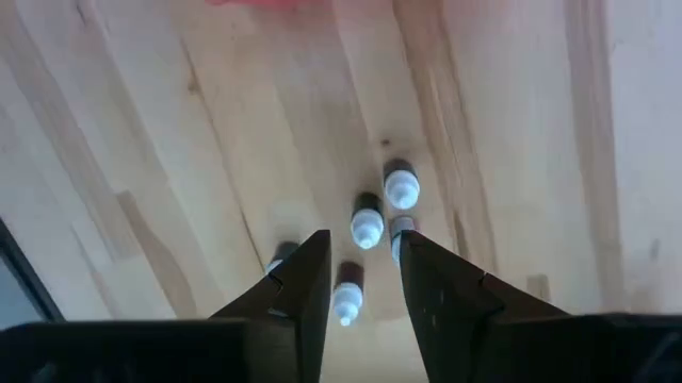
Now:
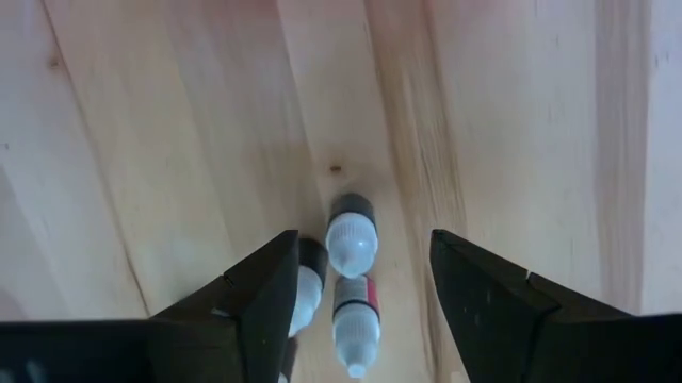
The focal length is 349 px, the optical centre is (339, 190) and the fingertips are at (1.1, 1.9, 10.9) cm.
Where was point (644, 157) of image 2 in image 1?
[611, 117]
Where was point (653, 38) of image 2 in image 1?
[609, 32]
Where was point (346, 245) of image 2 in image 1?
[400, 189]
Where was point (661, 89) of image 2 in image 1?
[619, 66]
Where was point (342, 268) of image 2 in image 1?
[399, 203]
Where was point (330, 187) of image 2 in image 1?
[383, 155]
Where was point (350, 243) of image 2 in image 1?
[400, 188]
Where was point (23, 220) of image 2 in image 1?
[175, 199]
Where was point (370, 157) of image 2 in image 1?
[409, 133]
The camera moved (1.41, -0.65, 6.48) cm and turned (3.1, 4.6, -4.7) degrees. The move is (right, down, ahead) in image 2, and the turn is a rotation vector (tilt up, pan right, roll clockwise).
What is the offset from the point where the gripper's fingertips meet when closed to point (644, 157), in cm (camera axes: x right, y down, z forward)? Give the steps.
Match in image 1: (611, 117)
Lens distortion: small
With the camera's turn undone = (611, 117) rotated by (-3.1, -4.6, 4.7) degrees = (571, 160)
Parallax in x = 571 - 644 = -73 px
Pixels from centre = 571 - 339 = 232 px
Depth = (focal length · move right - pixels from centre · move ahead) / parallax = (349 · 1.41 - 232 · 6.48) / (-73) = (492.09 - 1503.36) / (-73) = -1011.27 / (-73) = 13.9 cm
Right of the camera ≈ 12.4 cm
Down from the camera ≈ -1.3 cm
Offset = (right, down, depth) - fingertips = (12.4, -1.3, 13.9) - (1.1, 1.9, 10.9) = (11.3, -3.2, 3.0) cm
Between the fingers? no
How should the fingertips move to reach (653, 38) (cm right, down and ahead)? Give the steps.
Match in image 1: (609, 32)
Lens distortion: small
With the camera's turn undone = (609, 32) rotated by (-3.1, -4.6, 4.7) degrees = (572, 82)
Parallax in x = 572 - 653 = -81 px
Pixels from centre = 572 - 339 = 233 px
Depth = (focal length · move right - pixels from centre · move ahead) / parallax = (349 · 1.41 - 233 · 6.48) / (-81) = (492.09 - 1509.84) / (-81) = -1017.75 / (-81) = 12.6 cm
Right of the camera ≈ 11.5 cm
Down from the camera ≈ -5.6 cm
Offset = (right, down, depth) - fingertips = (11.5, -5.6, 12.6) - (1.1, 1.9, 10.9) = (10.4, -7.5, 1.7) cm
Between the fingers? no
